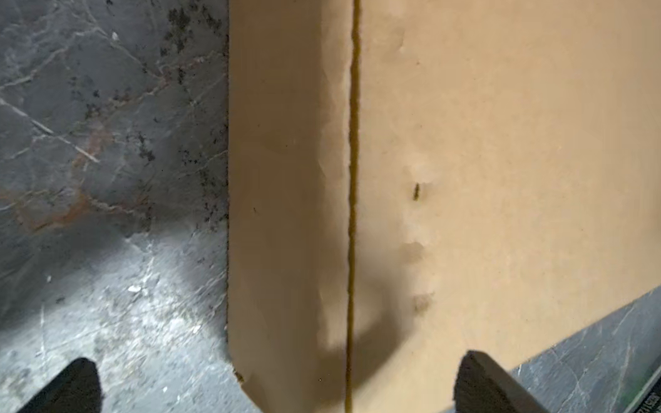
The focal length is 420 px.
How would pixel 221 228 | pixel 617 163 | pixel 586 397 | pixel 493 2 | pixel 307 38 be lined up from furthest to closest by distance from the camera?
pixel 586 397, pixel 617 163, pixel 221 228, pixel 493 2, pixel 307 38

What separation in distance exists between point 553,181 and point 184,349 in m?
0.129

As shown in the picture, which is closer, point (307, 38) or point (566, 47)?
point (307, 38)

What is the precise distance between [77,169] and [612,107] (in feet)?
0.591

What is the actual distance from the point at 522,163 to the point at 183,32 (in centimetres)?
10.6

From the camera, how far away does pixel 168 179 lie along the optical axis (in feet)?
0.394

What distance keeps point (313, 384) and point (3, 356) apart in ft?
0.262

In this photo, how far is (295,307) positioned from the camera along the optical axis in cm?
10.5

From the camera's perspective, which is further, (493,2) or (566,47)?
(566,47)

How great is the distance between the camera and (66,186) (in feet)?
0.340

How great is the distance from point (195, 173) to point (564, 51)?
12.0cm

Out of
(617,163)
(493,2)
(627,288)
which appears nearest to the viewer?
(493,2)

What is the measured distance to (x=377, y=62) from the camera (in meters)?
0.091

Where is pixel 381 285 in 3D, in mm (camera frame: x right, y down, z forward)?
(11, 17, 106)

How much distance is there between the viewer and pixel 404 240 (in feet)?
0.354

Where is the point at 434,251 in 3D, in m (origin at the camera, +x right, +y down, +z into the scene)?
(0.026, 0.010, 0.116)

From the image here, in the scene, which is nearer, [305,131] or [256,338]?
[305,131]

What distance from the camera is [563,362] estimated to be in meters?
0.313

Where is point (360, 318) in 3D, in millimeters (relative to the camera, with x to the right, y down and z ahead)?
(6, 23, 104)

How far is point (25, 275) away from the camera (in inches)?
4.06

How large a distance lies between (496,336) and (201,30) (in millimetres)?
124

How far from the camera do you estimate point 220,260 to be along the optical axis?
13.7 cm

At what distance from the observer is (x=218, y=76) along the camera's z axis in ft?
0.399
